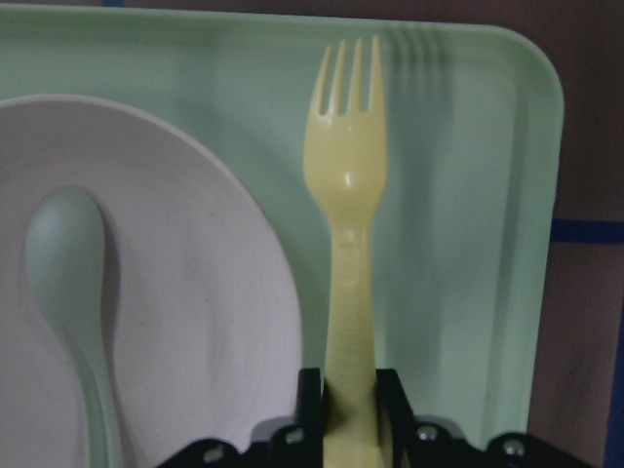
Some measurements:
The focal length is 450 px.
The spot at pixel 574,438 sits 20.2 cm from the camera.
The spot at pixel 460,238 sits 19.6 cm from the camera.
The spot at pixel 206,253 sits 20.0 cm from the camera.
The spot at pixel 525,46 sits 18.3 cm from the camera.
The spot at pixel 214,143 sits 19.8 cm from the camera.
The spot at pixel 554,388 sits 20.1 cm from the camera.
